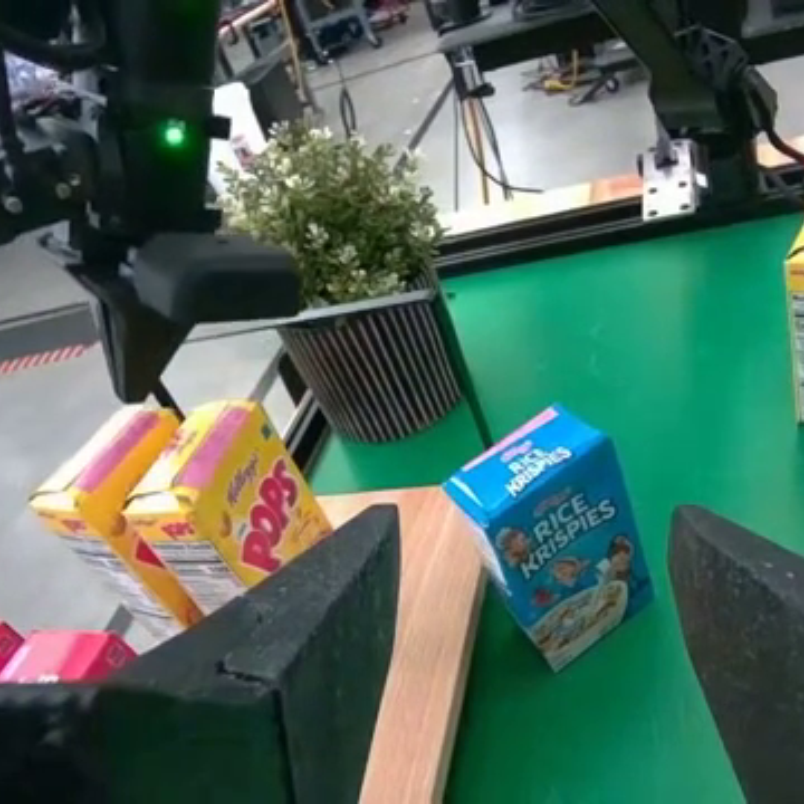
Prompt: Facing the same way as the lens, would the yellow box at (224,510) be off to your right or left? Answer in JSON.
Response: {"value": "left"}

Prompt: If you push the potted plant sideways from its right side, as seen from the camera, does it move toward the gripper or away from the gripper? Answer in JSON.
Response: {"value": "away from the gripper"}

